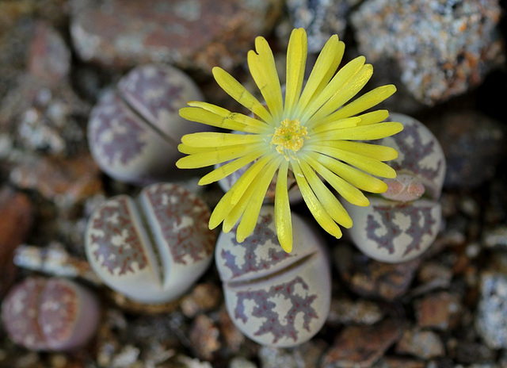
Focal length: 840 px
As far as I can tell, the pebble at (59, 178) is 16.4 centimeters from the camera.
The camera is separated from point (42, 117) by 16.6 centimeters.
From the lithops plant at (404, 199) to the yellow petal at (283, 209) it is 2.1 centimeters.
The yellow petal at (283, 209) sits 12.9 centimeters from the camera.
